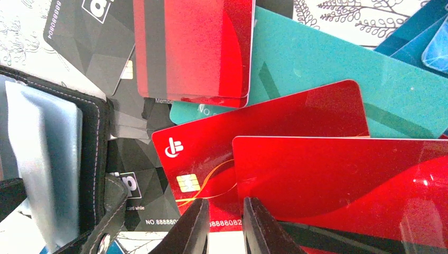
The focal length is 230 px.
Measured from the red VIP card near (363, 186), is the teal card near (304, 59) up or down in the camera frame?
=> Up
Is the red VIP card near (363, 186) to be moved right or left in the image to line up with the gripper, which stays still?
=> Left
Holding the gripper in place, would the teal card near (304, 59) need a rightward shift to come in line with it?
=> No
